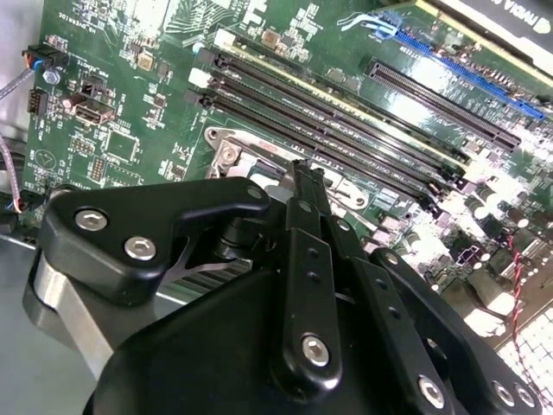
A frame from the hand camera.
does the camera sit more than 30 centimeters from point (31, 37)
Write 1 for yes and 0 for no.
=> 0
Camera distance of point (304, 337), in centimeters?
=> 6.6 centimeters.
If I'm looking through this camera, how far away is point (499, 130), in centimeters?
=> 17.3 centimeters.
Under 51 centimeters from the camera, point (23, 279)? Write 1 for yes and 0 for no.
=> 1
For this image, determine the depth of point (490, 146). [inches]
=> 7.3 inches.
